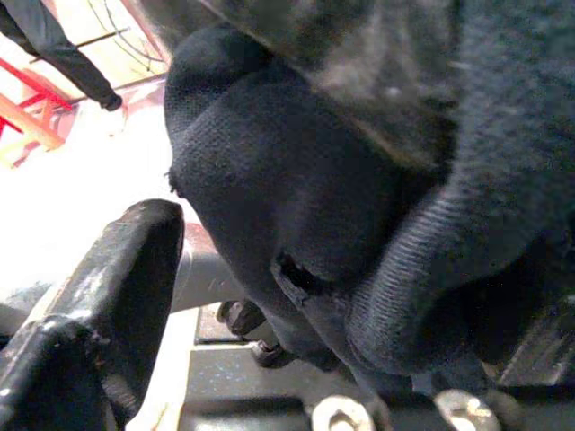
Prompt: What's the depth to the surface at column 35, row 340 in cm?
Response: approximately 5.2 cm

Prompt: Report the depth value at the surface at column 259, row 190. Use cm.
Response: approximately 7.0 cm

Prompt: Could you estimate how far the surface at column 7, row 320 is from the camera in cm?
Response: approximately 23.1 cm

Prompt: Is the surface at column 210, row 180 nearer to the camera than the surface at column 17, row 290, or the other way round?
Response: the surface at column 210, row 180

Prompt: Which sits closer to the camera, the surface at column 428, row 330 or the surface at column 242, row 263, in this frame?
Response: the surface at column 428, row 330

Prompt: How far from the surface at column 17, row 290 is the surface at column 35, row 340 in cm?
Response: approximately 24.7 cm

